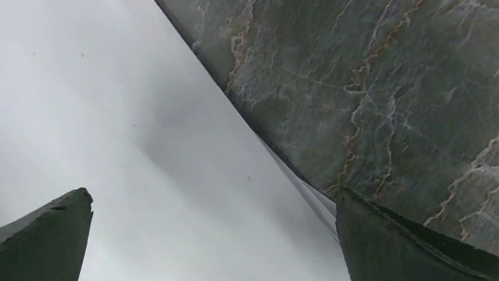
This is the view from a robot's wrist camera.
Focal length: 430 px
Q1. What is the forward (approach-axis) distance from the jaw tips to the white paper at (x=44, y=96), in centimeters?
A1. 6.4

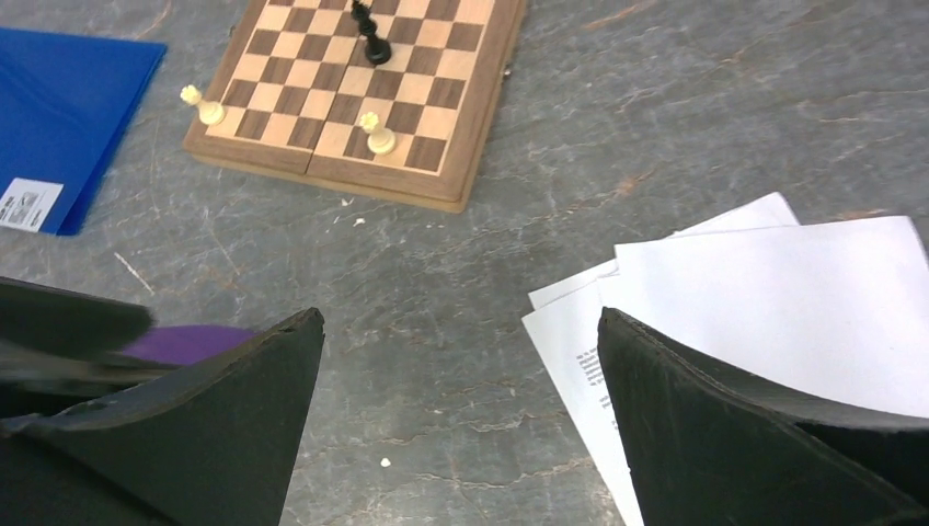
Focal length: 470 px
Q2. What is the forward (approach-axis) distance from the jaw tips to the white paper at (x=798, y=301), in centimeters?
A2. 11.4

